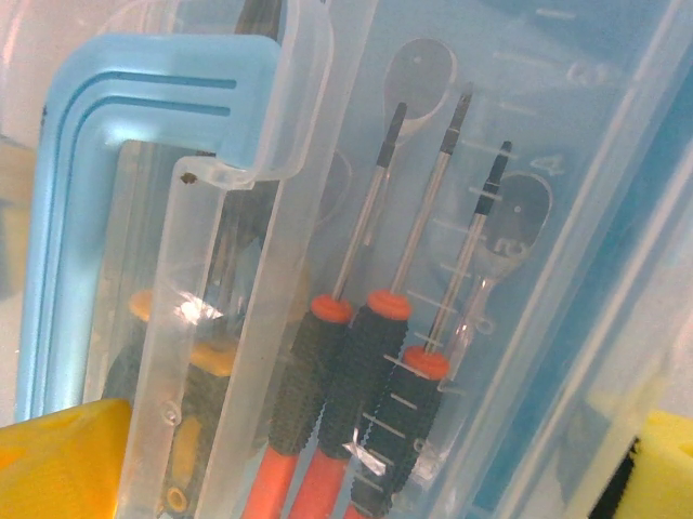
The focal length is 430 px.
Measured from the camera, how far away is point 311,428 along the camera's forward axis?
0.575 ft

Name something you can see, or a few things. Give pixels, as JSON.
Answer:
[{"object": "blue handle", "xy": [142, 88]}, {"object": "clear lid", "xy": [520, 162]}]

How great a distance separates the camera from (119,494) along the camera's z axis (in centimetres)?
8.5

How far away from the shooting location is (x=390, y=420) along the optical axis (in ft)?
0.574

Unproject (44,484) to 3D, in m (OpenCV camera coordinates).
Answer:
(-0.046, 0.035, 0.066)

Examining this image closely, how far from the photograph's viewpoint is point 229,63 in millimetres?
139

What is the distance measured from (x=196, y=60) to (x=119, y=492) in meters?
0.127

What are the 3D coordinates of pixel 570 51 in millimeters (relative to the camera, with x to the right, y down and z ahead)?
(111, -102, 205)

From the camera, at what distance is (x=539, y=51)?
0.691 feet

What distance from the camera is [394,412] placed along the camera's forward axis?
0.175 meters

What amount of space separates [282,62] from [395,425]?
14.3cm

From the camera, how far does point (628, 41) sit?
19.6cm

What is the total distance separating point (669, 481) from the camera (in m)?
0.063
